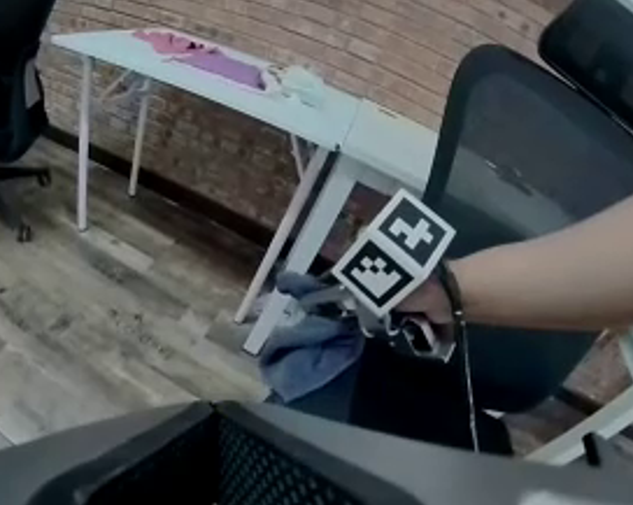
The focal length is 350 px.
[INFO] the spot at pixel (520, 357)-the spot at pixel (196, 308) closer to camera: The spot at pixel (520, 357)
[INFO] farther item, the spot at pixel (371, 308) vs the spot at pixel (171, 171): The spot at pixel (171, 171)
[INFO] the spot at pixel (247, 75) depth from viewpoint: 83.5 cm
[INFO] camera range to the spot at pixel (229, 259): 139.9 cm
